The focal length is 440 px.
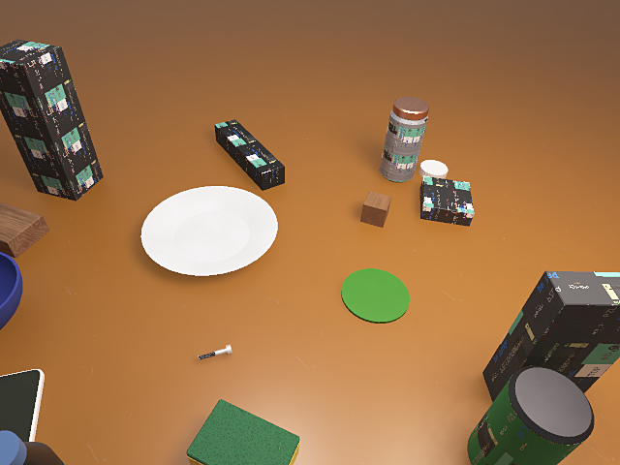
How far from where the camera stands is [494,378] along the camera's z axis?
1.553ft

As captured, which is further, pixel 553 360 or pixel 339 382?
pixel 339 382

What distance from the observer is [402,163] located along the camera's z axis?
73.9 cm

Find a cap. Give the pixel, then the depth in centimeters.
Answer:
(433, 169), 78.6 centimeters

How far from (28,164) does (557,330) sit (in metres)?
0.727

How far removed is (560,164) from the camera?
84.8 centimetres

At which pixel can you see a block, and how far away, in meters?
[375, 209], 0.663 meters

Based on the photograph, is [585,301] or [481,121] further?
[481,121]

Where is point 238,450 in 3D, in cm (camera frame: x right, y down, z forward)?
(-6.4, 19.7, 39.4)

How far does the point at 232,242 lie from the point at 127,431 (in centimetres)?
27.9

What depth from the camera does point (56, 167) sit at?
649 millimetres

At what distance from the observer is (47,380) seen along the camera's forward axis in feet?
1.540

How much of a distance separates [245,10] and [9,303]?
1281 mm

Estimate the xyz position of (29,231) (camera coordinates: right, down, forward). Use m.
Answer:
(-0.386, -0.002, 0.602)

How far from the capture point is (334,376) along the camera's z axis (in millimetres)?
491

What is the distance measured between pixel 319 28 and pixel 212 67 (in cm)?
43.7

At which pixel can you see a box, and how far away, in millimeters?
(250, 154), 749 millimeters

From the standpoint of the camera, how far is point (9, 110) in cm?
60.1

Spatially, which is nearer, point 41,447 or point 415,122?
point 41,447

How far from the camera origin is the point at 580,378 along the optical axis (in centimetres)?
44.1
